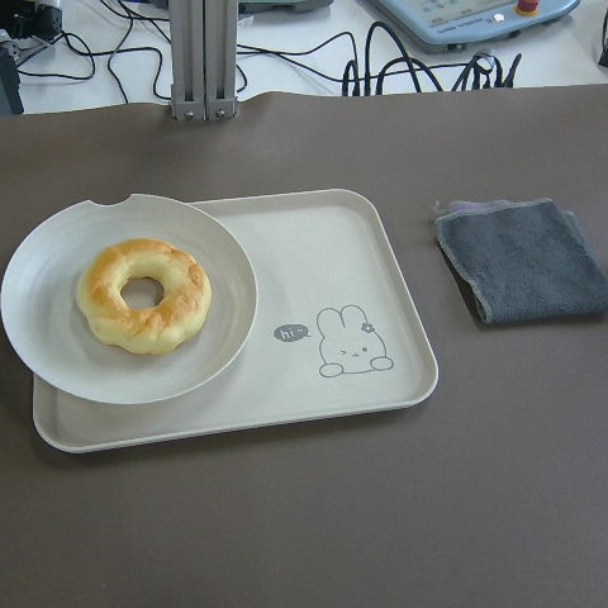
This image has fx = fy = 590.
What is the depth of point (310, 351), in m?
0.472
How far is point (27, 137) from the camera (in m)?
0.610
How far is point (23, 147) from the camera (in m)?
0.602
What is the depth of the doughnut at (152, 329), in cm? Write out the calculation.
Actual size ≈ 10.3 cm
Opposite edges: (80, 276), (205, 314)
Apparent size = √((205 - 80)² + (314 - 276)²) = 131 px
Depth = focal length · actual size / apparent size = 590 · 10.3 / 131 = 46.4 cm
